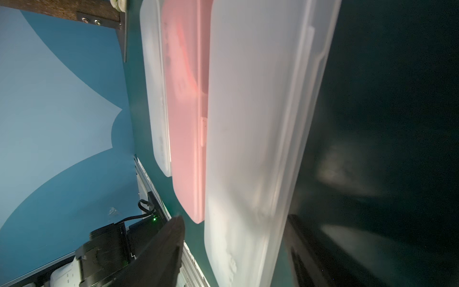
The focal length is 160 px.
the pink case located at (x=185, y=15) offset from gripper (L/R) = 4.1 centimeters left
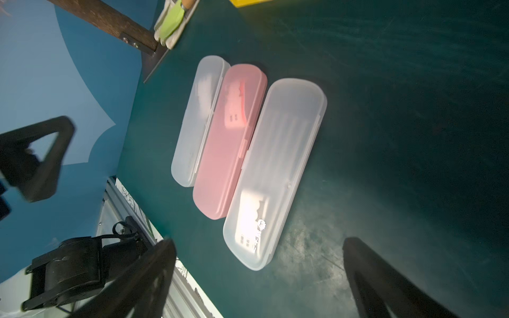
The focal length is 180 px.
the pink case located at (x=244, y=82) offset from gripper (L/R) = 2.1 centimeters left
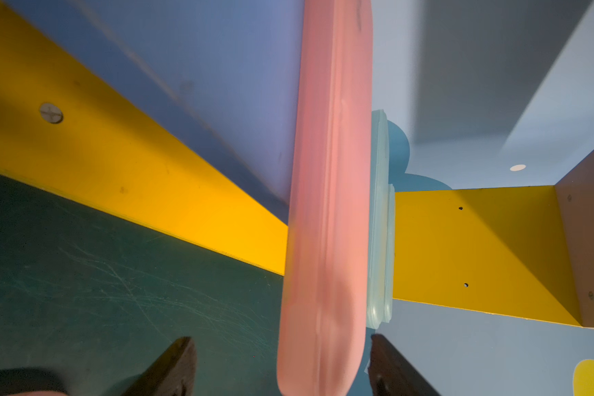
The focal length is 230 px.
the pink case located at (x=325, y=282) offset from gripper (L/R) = 1.4 centimeters right
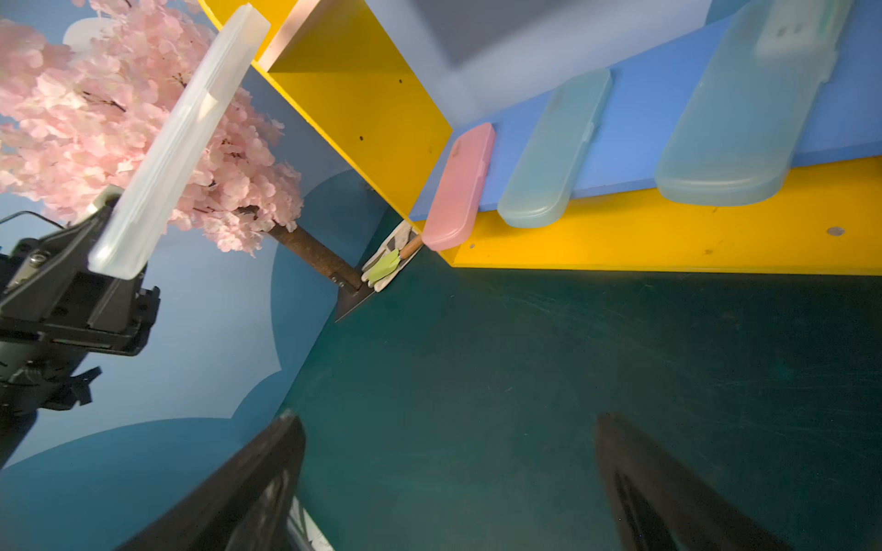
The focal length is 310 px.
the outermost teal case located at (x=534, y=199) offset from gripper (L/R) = 9.1 centimeters right
